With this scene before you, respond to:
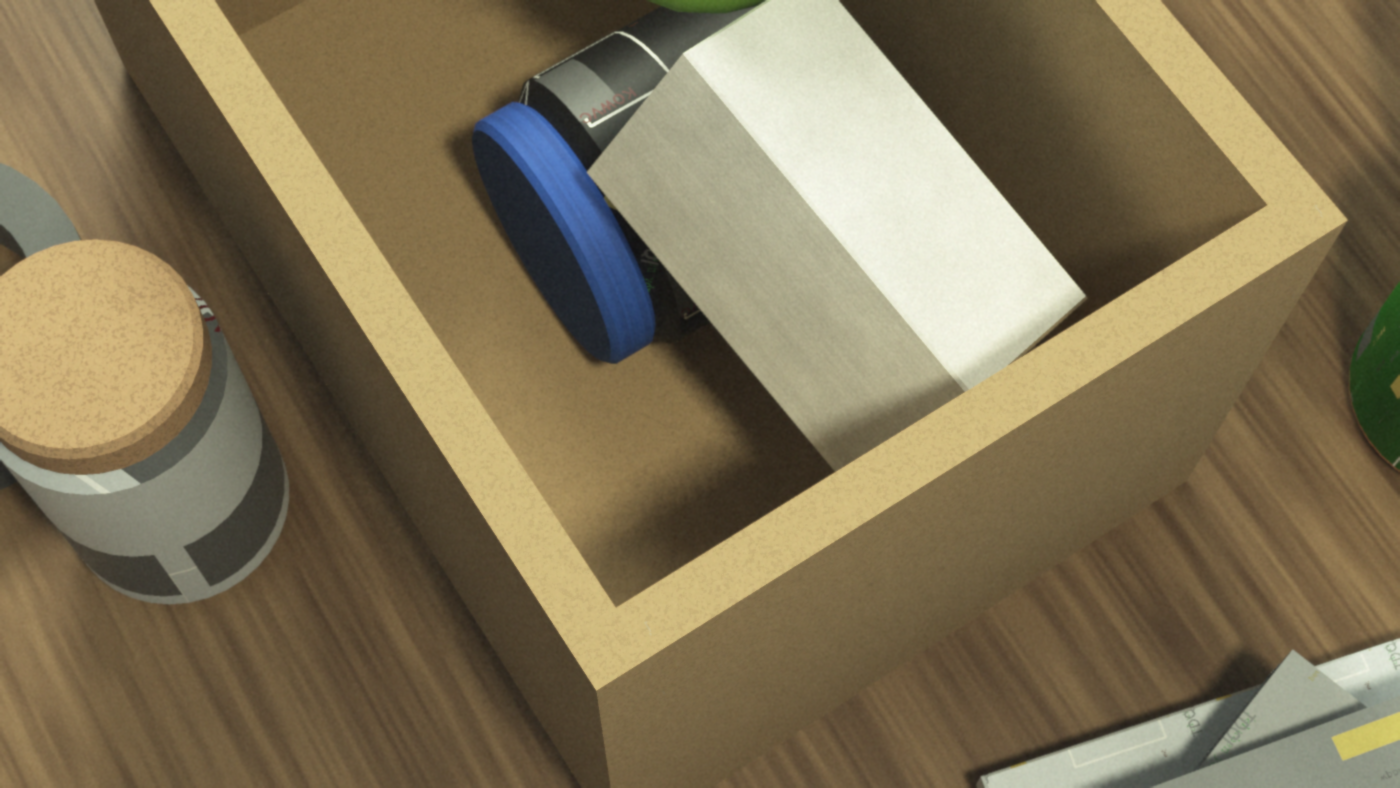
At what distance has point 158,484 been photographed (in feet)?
1.784

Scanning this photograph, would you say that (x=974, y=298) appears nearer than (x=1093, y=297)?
Yes

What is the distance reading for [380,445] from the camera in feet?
1.964

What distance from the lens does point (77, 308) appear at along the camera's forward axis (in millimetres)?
535

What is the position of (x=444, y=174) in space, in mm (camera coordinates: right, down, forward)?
(-80, -69, 681)

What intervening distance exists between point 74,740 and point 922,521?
0.879 ft

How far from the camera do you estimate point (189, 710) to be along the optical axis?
2.026ft

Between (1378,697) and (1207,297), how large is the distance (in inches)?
6.92

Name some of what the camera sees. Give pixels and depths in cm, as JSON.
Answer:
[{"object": "jar", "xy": [135, 423], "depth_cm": 52.4}]

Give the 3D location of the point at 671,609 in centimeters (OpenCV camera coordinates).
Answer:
(-0.6, 4.5, 45.3)

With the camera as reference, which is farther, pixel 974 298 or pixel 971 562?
pixel 971 562

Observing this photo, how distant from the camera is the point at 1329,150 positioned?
27.14 inches

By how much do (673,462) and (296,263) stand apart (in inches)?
6.03

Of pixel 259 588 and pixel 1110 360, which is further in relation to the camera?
pixel 259 588

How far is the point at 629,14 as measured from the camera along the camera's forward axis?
70.4 cm

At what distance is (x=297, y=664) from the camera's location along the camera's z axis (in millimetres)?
623

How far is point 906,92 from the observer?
54.1cm

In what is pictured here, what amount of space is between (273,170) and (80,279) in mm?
77
